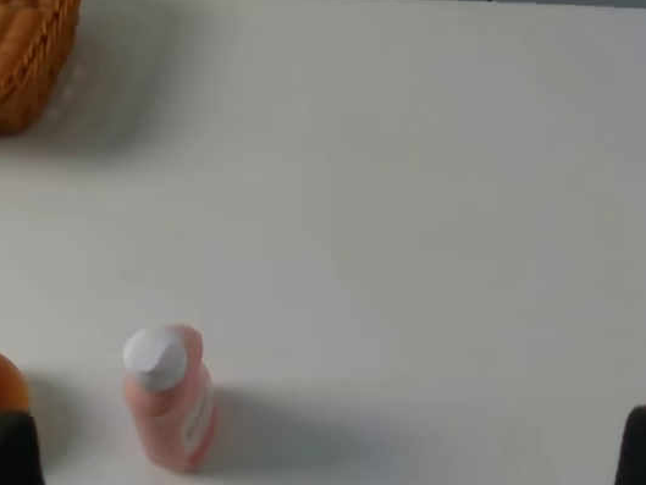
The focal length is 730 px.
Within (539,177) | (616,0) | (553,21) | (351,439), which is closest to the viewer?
(351,439)

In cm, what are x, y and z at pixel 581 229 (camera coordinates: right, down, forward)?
(17.2, -0.9, 49.9)

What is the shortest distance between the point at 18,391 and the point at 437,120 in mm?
339

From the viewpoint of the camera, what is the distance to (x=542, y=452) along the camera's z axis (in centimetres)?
41.4

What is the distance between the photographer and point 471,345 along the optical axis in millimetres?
448

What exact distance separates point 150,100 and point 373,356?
25.9cm

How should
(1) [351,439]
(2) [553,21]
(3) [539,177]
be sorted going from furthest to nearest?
(2) [553,21] → (3) [539,177] → (1) [351,439]

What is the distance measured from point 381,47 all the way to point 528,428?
31.8 cm

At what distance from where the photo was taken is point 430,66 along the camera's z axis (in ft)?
1.902

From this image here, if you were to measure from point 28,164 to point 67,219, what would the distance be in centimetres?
5.9

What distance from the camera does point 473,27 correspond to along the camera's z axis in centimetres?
60.6

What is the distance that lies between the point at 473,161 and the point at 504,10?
0.552ft

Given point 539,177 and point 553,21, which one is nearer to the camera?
point 539,177

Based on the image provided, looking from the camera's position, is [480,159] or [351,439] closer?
[351,439]

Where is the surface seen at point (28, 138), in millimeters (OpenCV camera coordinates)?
(-211, -74, 524)

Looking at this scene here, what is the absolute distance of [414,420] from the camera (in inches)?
16.56

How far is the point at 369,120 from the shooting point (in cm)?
54.6

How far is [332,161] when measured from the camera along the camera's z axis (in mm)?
523

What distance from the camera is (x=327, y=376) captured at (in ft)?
1.420

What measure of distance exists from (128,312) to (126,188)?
3.79 inches

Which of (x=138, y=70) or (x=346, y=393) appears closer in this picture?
(x=346, y=393)

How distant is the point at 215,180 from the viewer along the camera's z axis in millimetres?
510

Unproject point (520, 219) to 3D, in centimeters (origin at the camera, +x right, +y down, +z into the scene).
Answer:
(13.3, -1.6, 50.1)
